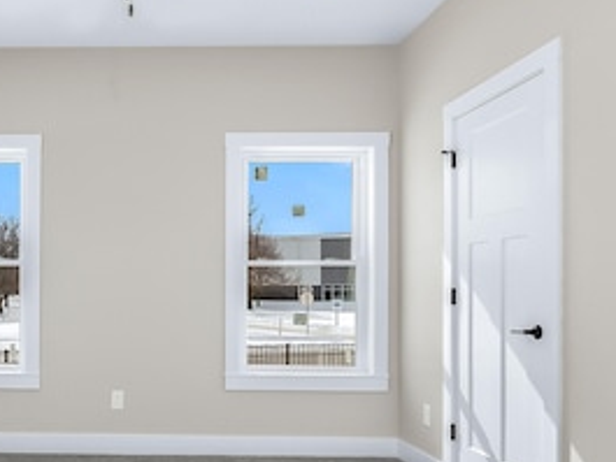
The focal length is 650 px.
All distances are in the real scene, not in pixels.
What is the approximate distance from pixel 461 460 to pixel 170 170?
2.52 m

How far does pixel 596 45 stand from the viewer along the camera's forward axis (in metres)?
2.96

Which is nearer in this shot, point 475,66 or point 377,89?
point 475,66

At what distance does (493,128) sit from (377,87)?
1.27 m

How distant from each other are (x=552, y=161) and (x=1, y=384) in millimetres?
3403

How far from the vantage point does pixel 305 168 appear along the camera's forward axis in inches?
187

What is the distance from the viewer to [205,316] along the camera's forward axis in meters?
4.33

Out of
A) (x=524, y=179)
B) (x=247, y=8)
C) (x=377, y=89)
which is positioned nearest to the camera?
(x=524, y=179)

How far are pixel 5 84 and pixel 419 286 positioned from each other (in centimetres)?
304

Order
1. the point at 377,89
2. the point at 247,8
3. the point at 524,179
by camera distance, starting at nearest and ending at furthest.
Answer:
the point at 524,179, the point at 247,8, the point at 377,89

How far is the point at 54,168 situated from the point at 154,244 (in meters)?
0.86

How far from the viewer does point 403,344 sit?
4527mm

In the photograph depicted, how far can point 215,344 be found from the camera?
14.2 feet

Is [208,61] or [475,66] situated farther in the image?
[208,61]

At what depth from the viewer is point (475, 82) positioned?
3.83m

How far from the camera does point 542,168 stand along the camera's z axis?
3216mm

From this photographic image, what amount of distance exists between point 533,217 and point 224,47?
7.69ft

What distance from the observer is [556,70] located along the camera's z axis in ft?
10.3

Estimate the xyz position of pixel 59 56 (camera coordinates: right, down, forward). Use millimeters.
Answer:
(-1696, -1187, 4318)

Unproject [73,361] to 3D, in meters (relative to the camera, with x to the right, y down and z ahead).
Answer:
(-1.58, 0.87, 4.09)

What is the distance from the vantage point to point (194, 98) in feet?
14.7

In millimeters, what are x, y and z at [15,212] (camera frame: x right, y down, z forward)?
(-2024, -146, 4215)

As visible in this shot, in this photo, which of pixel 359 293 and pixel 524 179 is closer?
pixel 524 179
